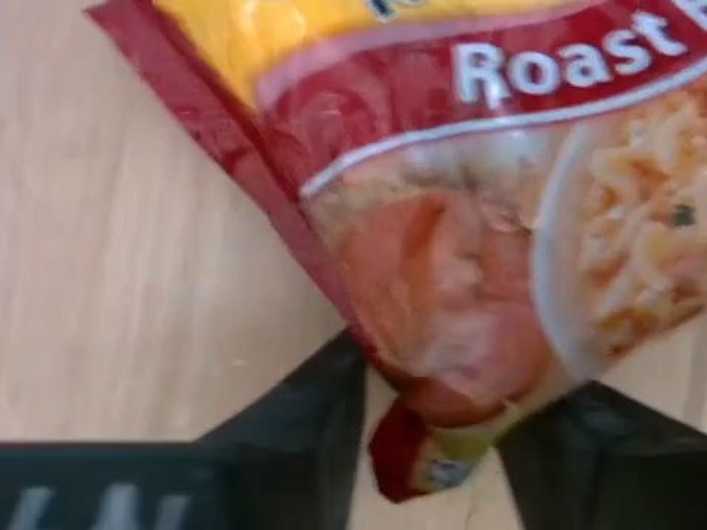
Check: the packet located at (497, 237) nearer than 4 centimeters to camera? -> no
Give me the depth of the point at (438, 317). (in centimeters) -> 6.2 centimeters
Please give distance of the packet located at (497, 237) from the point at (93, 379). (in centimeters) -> 9.3 centimeters
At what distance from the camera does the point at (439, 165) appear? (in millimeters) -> 63 millimeters
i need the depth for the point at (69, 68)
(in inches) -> 4.3 inches
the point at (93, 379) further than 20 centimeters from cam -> no
